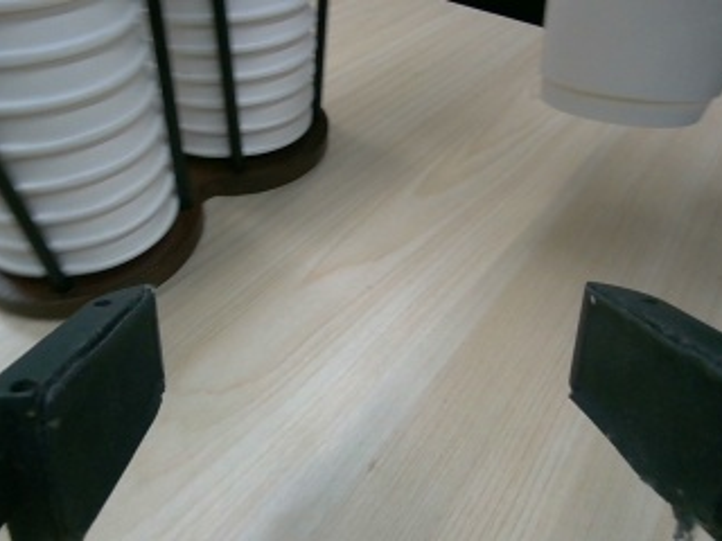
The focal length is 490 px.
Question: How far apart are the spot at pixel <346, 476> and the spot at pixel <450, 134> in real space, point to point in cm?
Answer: 22.0

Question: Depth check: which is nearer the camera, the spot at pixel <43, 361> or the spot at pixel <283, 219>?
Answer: spot at pixel <43, 361>

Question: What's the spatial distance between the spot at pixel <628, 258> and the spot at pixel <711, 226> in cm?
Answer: 6.0

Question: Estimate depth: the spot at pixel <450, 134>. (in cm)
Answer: 30.7

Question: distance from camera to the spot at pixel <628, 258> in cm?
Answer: 24.2

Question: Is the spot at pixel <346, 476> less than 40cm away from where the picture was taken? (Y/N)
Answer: Y

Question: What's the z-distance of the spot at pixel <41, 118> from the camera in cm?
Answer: 14.5

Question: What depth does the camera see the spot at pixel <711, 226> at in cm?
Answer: 26.4

